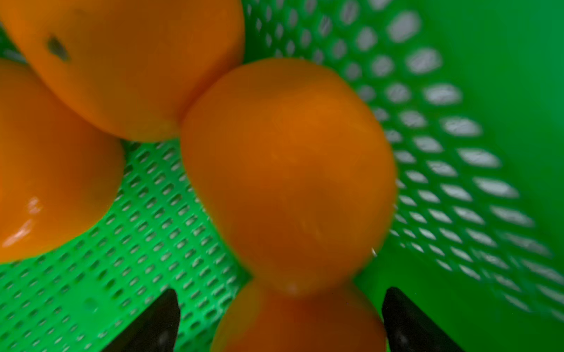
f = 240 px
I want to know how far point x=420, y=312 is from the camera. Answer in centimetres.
8.2

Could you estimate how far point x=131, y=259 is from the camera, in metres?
0.137

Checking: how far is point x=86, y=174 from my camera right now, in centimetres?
9.6

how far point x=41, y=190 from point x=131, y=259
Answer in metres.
0.065

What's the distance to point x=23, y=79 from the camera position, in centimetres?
8.6

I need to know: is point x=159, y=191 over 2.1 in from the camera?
Yes.

